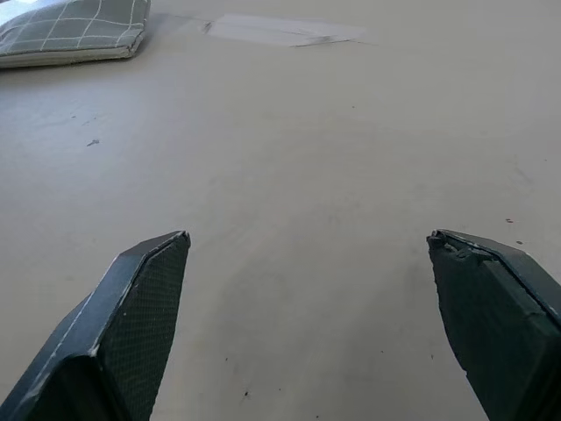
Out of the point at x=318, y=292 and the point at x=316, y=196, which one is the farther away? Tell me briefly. Probably the point at x=316, y=196.
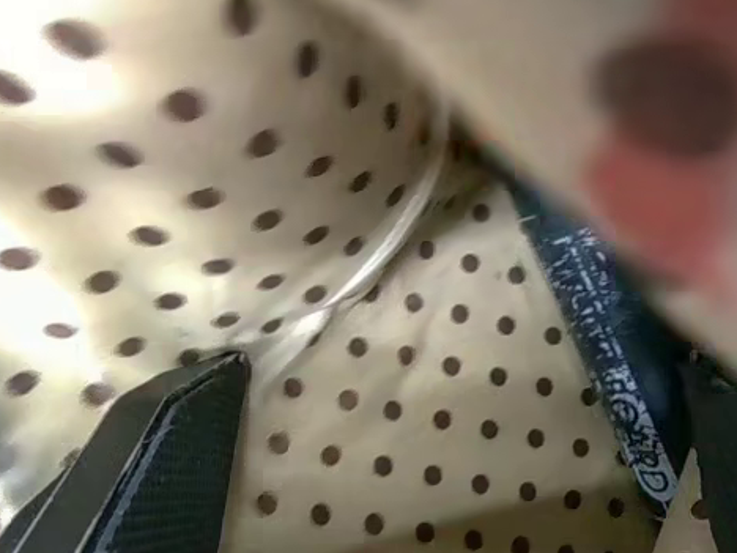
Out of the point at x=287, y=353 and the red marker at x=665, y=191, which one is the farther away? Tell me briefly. Probably the point at x=287, y=353.
